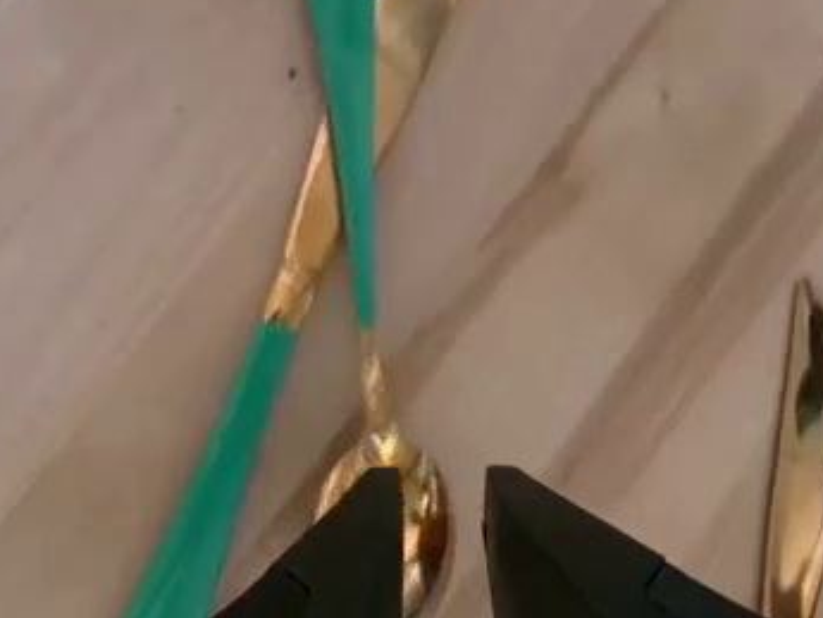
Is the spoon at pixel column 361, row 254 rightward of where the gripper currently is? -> No.
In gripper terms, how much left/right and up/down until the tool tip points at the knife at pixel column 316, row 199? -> Left 2.2 centimetres / up 3.3 centimetres.
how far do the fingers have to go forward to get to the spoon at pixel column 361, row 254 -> Around 7.6 centimetres.
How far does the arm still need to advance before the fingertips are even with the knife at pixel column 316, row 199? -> Around 7.8 centimetres.
